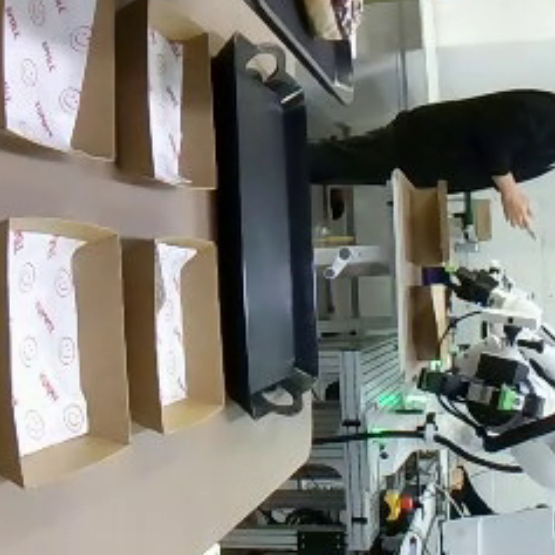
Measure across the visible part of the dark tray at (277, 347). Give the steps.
Physical size ≈ 41.2 cm
Edges: (255, 47), (273, 411)
Size in pixels = √((273 - 255)² + (411 - 47)²) = 364 px
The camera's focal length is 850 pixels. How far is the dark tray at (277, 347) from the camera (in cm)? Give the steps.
Distance = focal length × physical size / size in pixels = 850 × 41.2 / 364 = 96.2 cm
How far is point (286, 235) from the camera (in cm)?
103.4
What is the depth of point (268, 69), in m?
0.949
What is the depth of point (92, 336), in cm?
53.9
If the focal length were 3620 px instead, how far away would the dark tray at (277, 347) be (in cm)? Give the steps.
Distance = focal length × physical size / size in pixels = 3620 × 41.2 / 364 = 409.7 cm
